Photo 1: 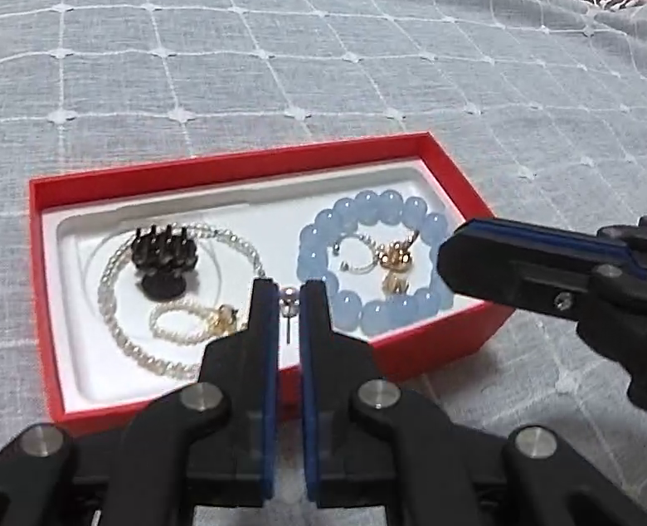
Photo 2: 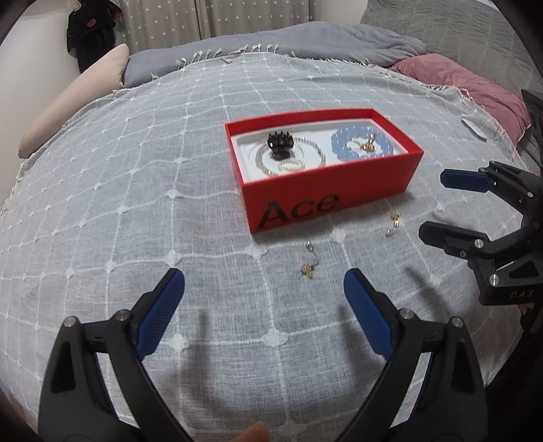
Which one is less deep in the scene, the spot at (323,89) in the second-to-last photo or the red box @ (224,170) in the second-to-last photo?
red box @ (224,170) in the second-to-last photo

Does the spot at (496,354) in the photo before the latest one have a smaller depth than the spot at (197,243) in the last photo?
Nope

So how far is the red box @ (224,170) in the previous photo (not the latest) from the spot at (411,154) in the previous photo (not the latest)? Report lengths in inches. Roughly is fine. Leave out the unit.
4

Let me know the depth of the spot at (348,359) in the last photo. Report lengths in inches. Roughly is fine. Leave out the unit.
4

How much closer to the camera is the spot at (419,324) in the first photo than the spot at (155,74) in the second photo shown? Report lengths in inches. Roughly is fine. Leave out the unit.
16

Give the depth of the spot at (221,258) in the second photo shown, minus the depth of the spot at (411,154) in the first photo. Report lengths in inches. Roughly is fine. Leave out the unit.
-3

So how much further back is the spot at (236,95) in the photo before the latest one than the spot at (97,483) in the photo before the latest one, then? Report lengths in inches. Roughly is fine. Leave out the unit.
9

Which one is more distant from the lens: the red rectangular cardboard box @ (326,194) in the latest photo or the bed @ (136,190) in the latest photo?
bed

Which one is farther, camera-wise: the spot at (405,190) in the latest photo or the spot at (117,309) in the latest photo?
spot at (405,190) in the latest photo

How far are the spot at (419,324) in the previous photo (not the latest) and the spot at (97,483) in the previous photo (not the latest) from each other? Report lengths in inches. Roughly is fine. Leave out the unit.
5

